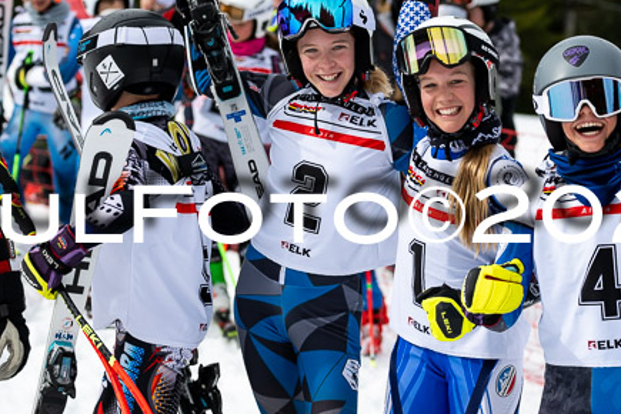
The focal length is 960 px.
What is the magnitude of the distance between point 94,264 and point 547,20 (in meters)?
21.9

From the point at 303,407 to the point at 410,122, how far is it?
3.76 feet

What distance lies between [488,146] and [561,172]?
260mm

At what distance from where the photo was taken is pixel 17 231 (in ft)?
12.4

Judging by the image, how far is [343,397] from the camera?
3489 millimetres

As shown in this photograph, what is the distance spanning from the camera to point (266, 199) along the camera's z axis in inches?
146

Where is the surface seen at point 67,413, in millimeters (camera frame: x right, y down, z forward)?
(-1417, 1204, 5619)

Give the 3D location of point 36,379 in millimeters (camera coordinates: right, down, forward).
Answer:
(-1679, 1053, 5890)

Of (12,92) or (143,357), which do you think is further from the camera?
(12,92)

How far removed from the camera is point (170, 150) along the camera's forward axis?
11.3ft

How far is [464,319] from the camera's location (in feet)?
10.0

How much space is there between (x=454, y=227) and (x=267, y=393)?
0.96 m

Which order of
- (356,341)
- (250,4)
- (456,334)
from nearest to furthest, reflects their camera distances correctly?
(456,334)
(356,341)
(250,4)

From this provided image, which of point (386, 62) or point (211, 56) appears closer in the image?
point (211, 56)

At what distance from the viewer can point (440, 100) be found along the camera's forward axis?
3.26m

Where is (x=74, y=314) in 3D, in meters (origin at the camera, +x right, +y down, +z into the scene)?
(-0.83, 0.38, 3.37)

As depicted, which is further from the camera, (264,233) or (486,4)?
(486,4)

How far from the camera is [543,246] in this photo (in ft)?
10.4

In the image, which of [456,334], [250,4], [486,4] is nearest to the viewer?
[456,334]

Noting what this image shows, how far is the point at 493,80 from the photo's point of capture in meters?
3.31

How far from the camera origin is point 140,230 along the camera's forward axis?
3430 millimetres

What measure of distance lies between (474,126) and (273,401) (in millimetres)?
1261

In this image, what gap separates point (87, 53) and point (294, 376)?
1419 millimetres
